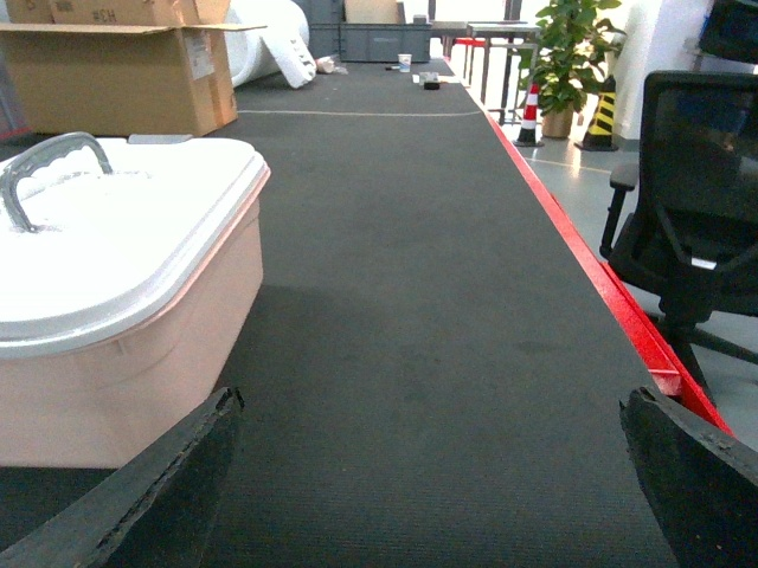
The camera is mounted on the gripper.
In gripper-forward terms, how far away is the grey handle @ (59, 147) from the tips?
The grey handle @ (59, 147): 28 cm.

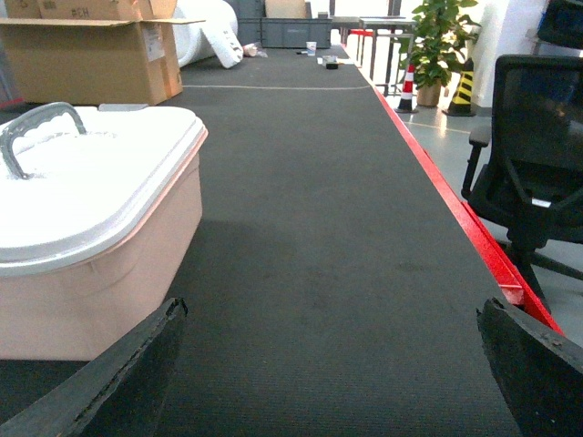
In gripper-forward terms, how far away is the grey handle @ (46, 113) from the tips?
The grey handle @ (46, 113): 28 cm.

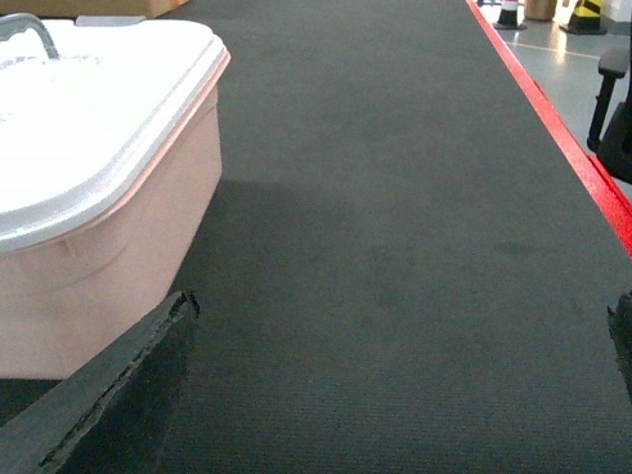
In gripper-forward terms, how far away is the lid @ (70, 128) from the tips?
The lid @ (70, 128): 20 cm.

